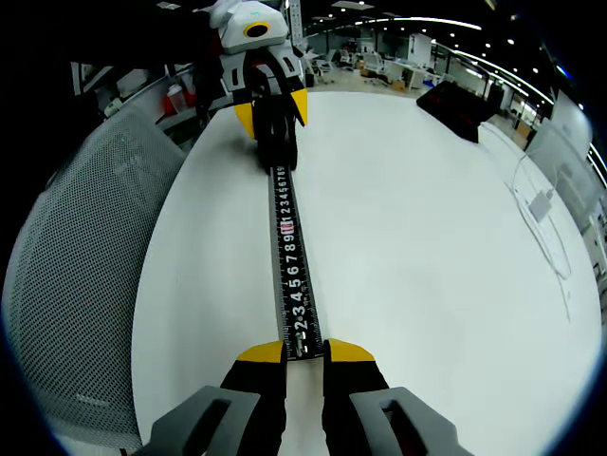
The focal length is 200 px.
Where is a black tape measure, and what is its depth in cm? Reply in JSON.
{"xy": [302, 337], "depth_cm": 11.5}
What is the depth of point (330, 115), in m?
0.316
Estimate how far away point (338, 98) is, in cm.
39.4
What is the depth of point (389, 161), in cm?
23.0
